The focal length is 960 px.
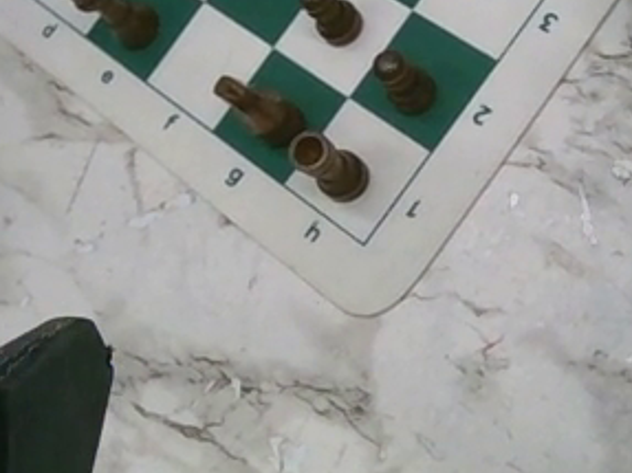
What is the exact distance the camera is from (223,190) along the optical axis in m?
0.34

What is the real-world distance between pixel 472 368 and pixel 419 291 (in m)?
0.03

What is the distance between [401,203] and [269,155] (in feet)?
0.17

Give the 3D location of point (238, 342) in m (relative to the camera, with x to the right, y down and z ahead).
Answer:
(-0.025, 0.035, 0.324)

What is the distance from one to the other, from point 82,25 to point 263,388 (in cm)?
16.4

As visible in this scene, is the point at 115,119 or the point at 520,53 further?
the point at 115,119

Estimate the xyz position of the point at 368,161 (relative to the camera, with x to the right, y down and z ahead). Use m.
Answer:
(0.018, -0.025, 0.318)

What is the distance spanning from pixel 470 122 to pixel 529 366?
0.266ft

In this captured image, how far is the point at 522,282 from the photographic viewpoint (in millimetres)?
289

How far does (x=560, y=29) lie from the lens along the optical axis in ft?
0.98

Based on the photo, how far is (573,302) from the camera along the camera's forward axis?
281mm

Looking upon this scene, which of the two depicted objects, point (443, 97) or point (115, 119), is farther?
point (115, 119)

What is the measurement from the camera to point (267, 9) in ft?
1.14

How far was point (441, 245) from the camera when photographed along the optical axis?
0.30 metres

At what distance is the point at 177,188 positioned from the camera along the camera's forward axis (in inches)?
13.73

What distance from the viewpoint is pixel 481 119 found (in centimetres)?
30.5

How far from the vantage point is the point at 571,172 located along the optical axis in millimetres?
290

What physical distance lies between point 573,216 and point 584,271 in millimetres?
18

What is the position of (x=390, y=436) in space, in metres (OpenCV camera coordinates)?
(0.024, 0.062, 0.296)

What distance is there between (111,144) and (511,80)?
153 millimetres
